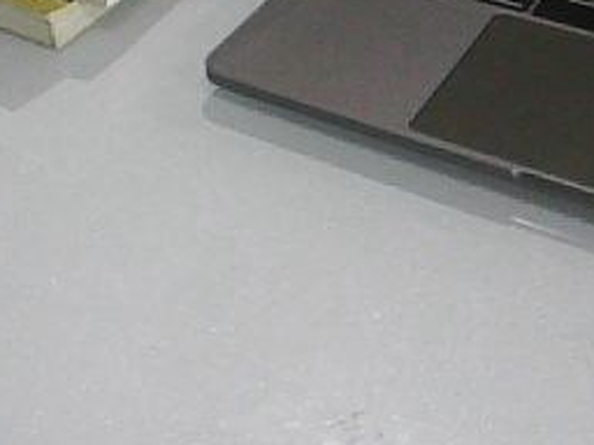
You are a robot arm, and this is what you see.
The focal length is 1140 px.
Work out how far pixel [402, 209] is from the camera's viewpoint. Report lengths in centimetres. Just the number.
38.6
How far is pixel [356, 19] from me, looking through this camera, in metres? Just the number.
0.455
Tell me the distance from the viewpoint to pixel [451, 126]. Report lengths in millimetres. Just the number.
405
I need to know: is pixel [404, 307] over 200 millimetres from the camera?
yes
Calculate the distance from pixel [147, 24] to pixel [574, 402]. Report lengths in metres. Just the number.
0.240
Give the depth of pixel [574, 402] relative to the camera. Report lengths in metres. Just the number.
0.324
